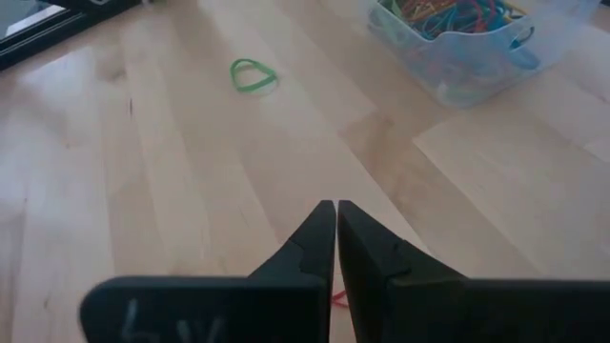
farther object (the spot at 390,247 | the spot at 280,164) - The spot at 280,164.
the spot at 248,155 camera distance - 0.304 m.
more distant: the spot at 267,63 or the spot at 548,118 - The spot at 267,63.
depth of the spot at 102,125 - 0.389 m.
depth to the spot at 223,54 - 0.412 m.
the spot at 267,63 to the spot at 280,164 straight line - 0.157 m.
